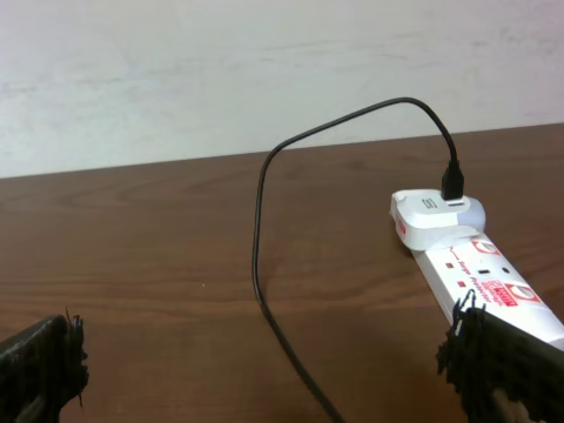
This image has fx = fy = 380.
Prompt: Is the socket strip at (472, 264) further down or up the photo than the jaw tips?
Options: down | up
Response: up

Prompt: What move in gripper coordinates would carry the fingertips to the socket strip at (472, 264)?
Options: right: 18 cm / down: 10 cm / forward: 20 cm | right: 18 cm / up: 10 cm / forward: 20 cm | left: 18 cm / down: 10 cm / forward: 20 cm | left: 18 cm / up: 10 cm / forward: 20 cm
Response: right: 18 cm / down: 10 cm / forward: 20 cm

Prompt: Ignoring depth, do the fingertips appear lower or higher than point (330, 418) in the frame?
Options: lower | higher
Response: higher

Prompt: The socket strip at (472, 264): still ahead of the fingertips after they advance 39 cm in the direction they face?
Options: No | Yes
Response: No

